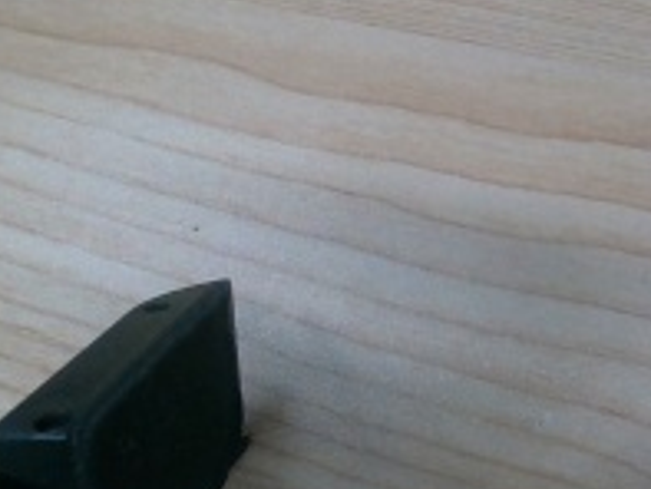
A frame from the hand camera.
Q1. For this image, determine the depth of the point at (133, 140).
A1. 13.6 centimeters.

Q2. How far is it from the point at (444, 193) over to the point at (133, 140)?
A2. 5.6 centimeters.

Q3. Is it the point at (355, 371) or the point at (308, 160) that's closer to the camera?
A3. The point at (355, 371).

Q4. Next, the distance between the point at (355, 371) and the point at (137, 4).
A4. 9.2 centimeters.

